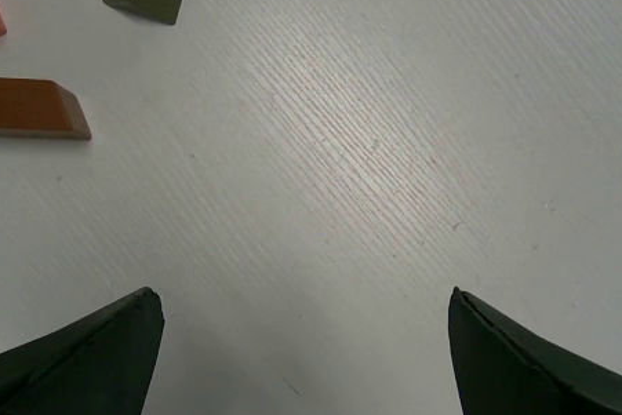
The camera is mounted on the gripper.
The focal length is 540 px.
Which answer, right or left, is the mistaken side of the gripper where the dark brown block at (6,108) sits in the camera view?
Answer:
right
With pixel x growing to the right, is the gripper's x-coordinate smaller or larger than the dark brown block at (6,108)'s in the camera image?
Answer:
larger
